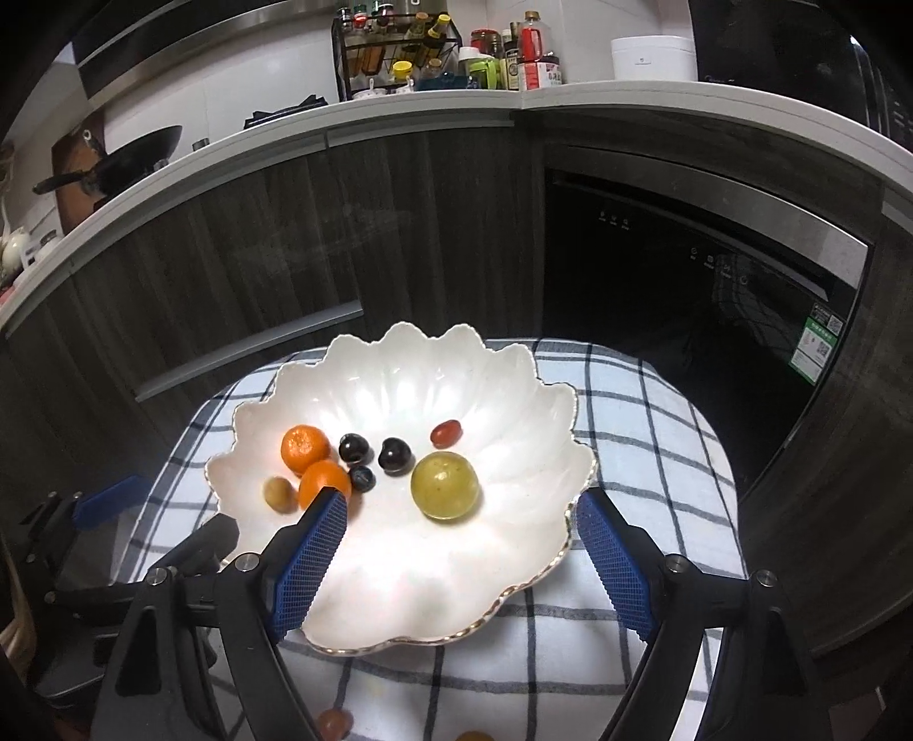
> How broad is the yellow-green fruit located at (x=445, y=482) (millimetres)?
47 millimetres
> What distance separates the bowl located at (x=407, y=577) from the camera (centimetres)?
21.5 centimetres
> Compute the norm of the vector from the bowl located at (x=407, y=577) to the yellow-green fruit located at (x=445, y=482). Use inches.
2.9 inches
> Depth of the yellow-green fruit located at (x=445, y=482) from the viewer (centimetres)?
22.8 centimetres
